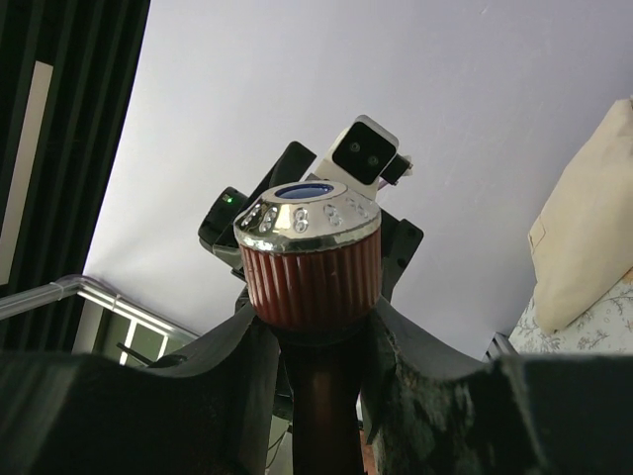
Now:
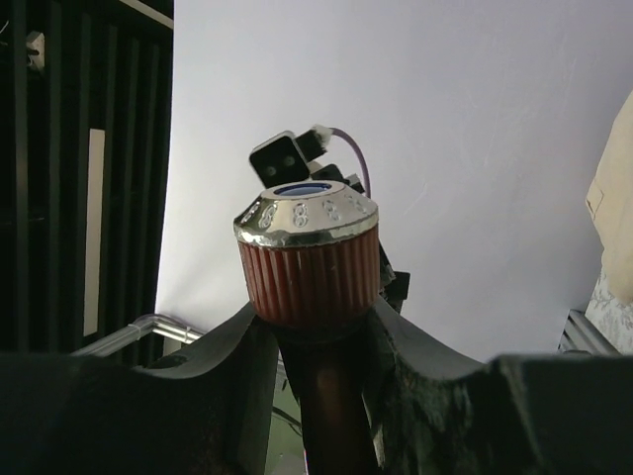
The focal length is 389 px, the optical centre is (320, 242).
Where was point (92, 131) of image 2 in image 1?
[38, 64]
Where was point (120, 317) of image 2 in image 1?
[37, 272]
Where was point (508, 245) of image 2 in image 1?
[452, 264]
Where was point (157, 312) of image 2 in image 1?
[85, 274]
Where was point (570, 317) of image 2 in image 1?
[494, 339]
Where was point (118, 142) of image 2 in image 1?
[67, 83]
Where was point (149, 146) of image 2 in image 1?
[103, 96]
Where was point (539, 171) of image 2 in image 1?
[492, 200]
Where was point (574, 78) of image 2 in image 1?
[538, 120]
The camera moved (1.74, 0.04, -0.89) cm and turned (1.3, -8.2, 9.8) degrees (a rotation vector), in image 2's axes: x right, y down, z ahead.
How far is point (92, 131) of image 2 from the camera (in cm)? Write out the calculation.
Same point in image 1: (38, 64)
Lens distortion: small
With the camera's turn undone = (38, 64) rotated by (-1.3, 8.2, -9.8) degrees = (95, 131)
Parallax in x = 95 - 92 = 3 px, too small to triangulate
Depth by eye: about 198.7 cm
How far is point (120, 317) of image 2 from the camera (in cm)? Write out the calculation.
Same point in image 1: (37, 272)
Lens distortion: small
With the camera's turn undone = (37, 272) rotated by (-1.3, 8.2, -9.8) degrees = (123, 317)
Parallax in x = 123 - 120 = 3 px, too small to triangulate
Depth by eye: about 243.5 cm
